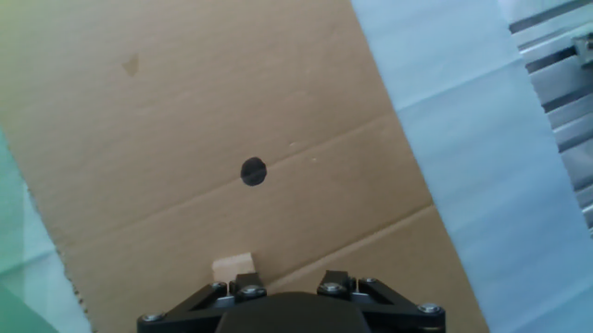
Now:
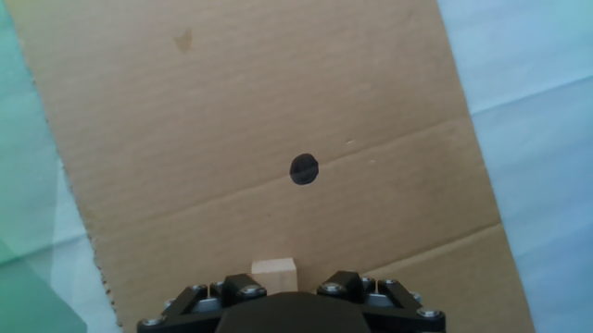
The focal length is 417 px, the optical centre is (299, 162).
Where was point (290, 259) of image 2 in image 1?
[248, 254]
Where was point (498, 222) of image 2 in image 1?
[431, 203]
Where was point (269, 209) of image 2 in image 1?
[224, 210]
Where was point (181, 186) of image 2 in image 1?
[140, 197]
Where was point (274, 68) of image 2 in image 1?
[218, 84]
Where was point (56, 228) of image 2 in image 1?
[25, 247]
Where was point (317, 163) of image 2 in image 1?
[264, 165]
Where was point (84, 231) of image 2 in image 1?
[53, 247]
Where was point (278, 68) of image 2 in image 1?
[221, 84]
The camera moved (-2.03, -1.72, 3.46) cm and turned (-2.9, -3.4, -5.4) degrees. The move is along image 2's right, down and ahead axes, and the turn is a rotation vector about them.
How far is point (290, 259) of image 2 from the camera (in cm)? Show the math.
In image 1: (248, 254)
Lens distortion: small
Corrected for the turn = (248, 254) rotated by (2.9, 3.4, 5.4) degrees = (266, 228)
Shift in y = 228 - 259 = -31 px
Pixels from centre = 228 - 162 = 66 px
Depth = (focal length * move down - pixels from centre * move ahead) / shift = (417 * (-1.72) - 66 * 3.46) / (-31) = (-717.24 - 228.36) / (-31) = -945.6 / (-31) = 30.5 cm
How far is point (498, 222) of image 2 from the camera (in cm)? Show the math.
In image 1: (431, 203)
Lens distortion: small
Corrected for the turn = (431, 203) rotated by (2.9, 3.4, 5.4) degrees = (455, 196)
Shift in x = 455 - 498 = -43 px
Pixels from centre = 455 - 299 = 156 px
Depth = (focal length * move right - pixels from centre * move ahead) / shift = (417 * (-2.03) - 156 * 3.46) / (-43) = (-846.51 - 539.76) / (-43) = -1386.27 / (-43) = 32.2 cm
